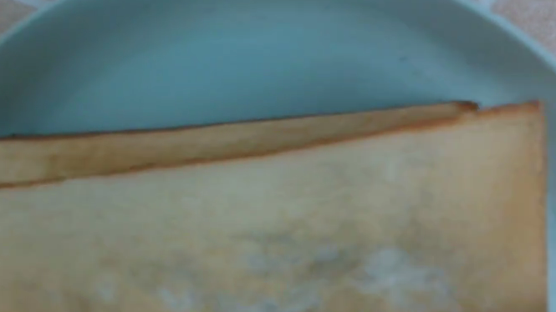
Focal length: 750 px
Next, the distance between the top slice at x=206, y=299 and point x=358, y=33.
71 mm

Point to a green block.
no green block visible

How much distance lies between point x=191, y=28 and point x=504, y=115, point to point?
79 mm

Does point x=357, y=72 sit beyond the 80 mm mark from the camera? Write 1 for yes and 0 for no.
1

